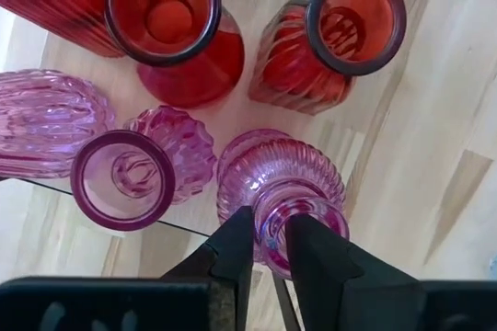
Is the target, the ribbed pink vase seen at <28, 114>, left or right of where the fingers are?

left

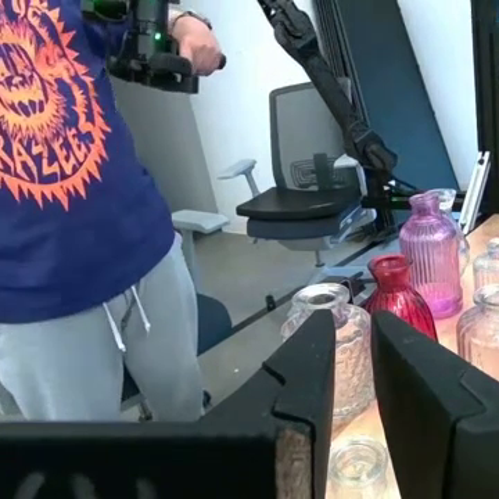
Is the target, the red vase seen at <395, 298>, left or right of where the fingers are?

right

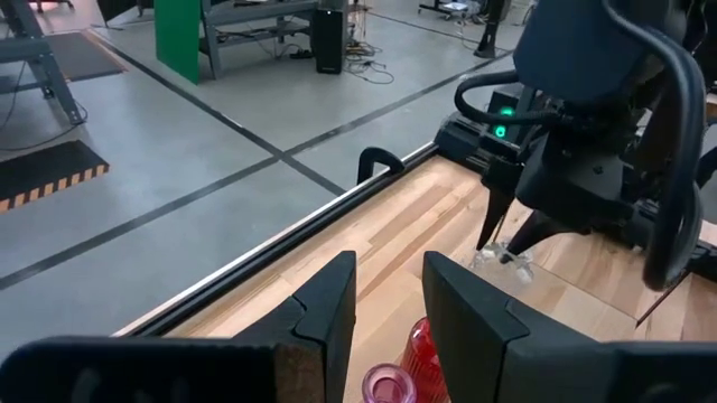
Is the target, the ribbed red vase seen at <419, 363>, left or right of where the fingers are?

right

